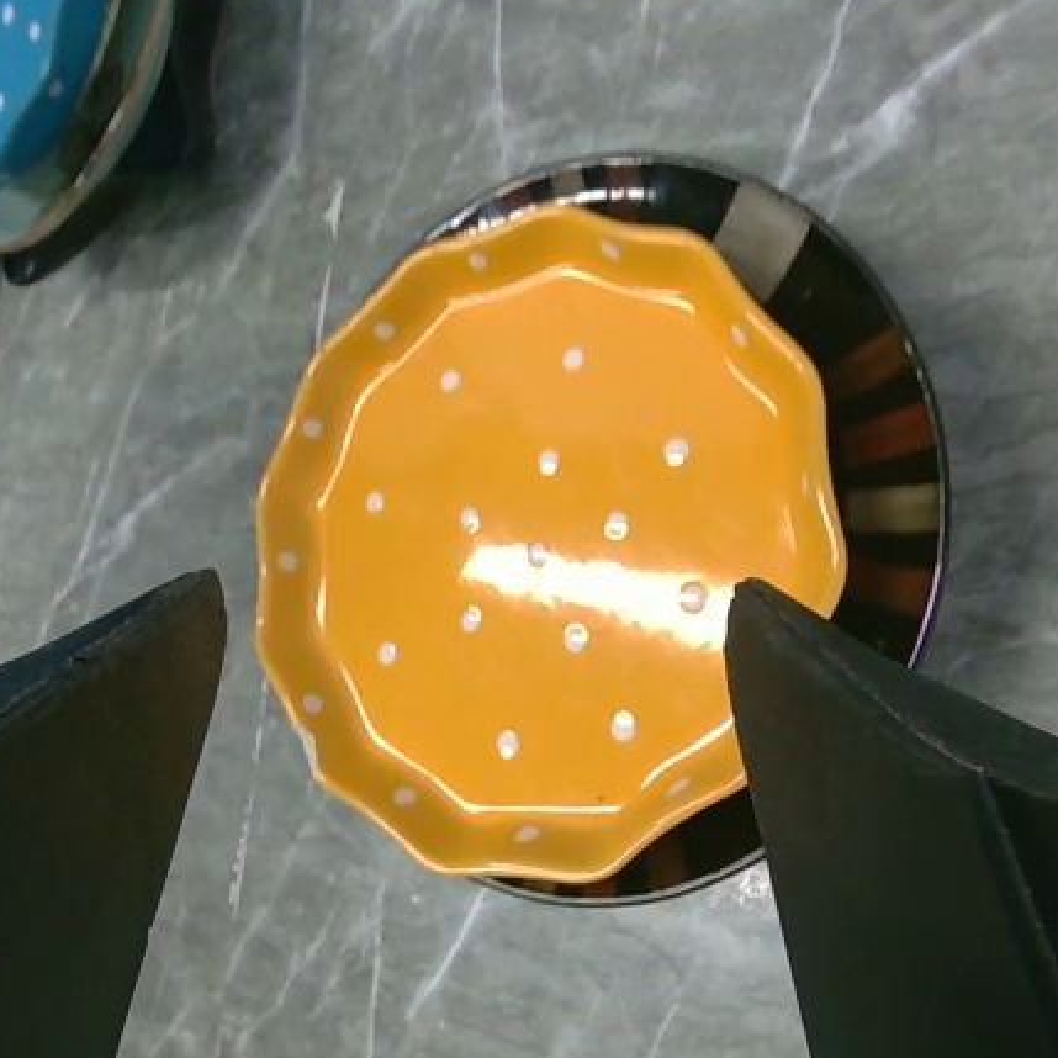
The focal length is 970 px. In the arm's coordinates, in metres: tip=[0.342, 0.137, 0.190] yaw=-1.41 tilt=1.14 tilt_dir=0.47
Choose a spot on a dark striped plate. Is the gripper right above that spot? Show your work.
Dark striped plate: pixel (783, 250)
Going straight down, the gripper lands at: (816, 622)
Offset right in the picture ≈ 0.010 m (measured in the arm's xy plane; from this camera angle, the point appears left of the landing spot)
Offset up in the picture ≈ 0.101 m
Picture right, in the arm's axes = (cos(yaw), sin(yaw)) = (cos(-1.41), sin(-1.41)) = (0.160, -0.987)
Picture up, in the arm's axes = (-sin(yaw), cos(yaw)) = (0.987, 0.160)
Move = offset right × picture right + offset up × picture up = 0.010 × (0.160, -0.987) + 0.101 × (0.987, 0.160) = (0.101, 0.006) m
Target = tip + move = (0.342, 0.137) + (0.101, 0.006) = (0.443, 0.143) m
Distance to move = √(0.101² + 0.006²) = 0.101 m
Lined up (within 0.02 m)? 0.101 ≥ 0.02, so no
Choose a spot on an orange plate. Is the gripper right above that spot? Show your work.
Orange plate: pixel (558, 435)
Going straight down, the gripper lands at: (816, 622)
Offset right in the picture ≈ -0.060 m
Offset up in the picture ≈ 0.056 m
Picture right, in the arm's axes = (cos(yaw), sin(yaw)) = (cos(-1.41), sin(-1.41)) = (0.160, -0.987)
Picture up, in the arm's axes = (-sin(yaw), cos(yaw)) = (0.987, 0.160)
Move = offset right × picture right + offset up × picture up = -0.060 × (0.160, -0.987) + 0.056 × (0.987, 0.160) = (0.046, 0.068) m
Target = tip + move = (0.342, 0.137) + (0.046, 0.068) = (0.388, 0.205) m
Distance to move = √(0.046² + 0.068²) = 0.082 m
Lined up (within 0.02 m)? 0.082 ≥ 0.02, so no
